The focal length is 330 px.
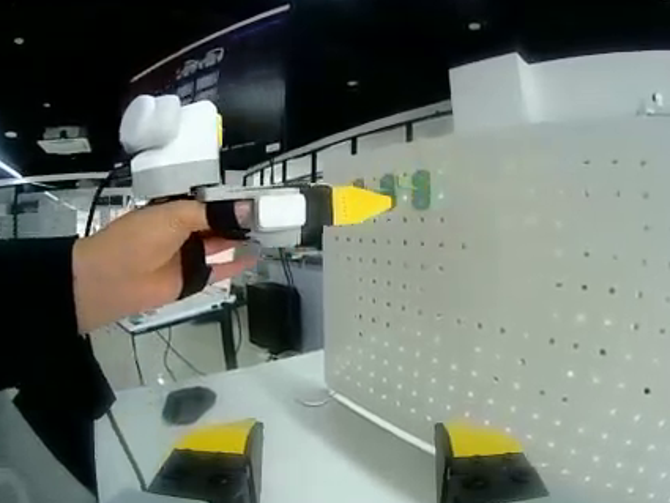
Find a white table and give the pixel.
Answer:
[339, 488]

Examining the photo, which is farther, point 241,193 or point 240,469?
point 241,193

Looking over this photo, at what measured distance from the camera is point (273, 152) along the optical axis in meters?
0.60

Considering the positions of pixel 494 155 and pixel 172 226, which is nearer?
pixel 172 226

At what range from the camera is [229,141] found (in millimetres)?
639

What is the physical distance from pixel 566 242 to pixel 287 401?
1.482 feet

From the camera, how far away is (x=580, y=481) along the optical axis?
193mm

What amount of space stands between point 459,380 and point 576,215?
207 mm

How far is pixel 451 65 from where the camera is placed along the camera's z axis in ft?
8.85

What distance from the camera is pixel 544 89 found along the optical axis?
212.5cm

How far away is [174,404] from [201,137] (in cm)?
40.0

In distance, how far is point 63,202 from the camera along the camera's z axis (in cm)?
436.5

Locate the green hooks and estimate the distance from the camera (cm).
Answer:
(421, 190), 35.5 cm

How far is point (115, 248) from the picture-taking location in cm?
18.3

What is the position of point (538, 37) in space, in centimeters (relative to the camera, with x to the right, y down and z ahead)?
(160.1, -175.1, 189.5)

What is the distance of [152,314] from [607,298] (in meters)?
0.73

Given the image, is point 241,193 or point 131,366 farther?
point 131,366

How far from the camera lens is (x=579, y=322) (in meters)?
0.22

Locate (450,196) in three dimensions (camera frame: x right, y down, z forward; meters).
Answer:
(0.117, -0.057, 0.325)
